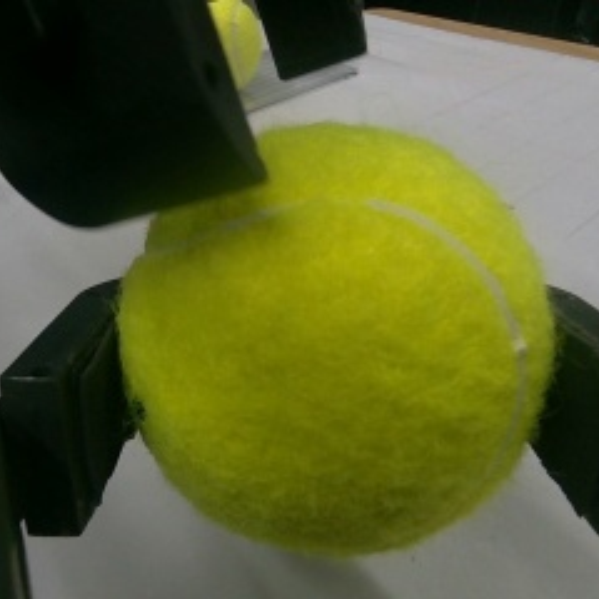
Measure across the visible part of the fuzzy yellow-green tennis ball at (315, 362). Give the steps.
Actual size ≈ 4.9 cm
Opposite edges: (168, 478), (508, 212)
Size in the image = √((508 − 168)² + (478 − 212)²) = 432 px
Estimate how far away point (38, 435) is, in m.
0.06
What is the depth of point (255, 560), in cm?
13.3
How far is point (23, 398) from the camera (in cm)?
6.1
